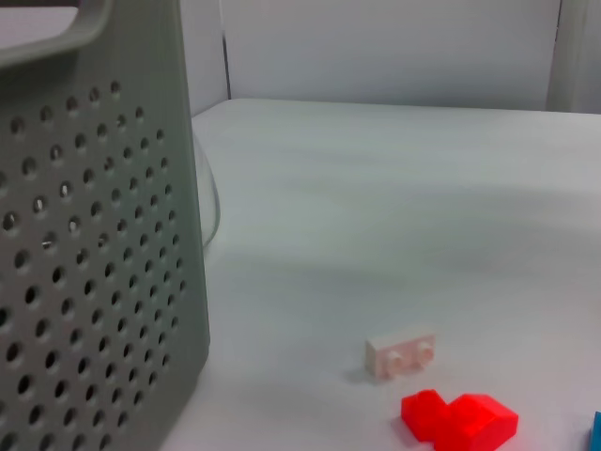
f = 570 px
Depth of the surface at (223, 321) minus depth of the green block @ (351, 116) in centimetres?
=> Can't see any green block
At which pixel can you see a red block, and how far away, in centimetres?
=> (459, 419), 21.3 cm
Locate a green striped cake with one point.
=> Not found
dist the surface at (23, 259) to the surface at (562, 200) in centimetres?
=> About 38.6 cm
Where in the image can you see the bin wall?
=> (95, 263)
the depth at the pale block in centimetres?
=> About 26.0 cm
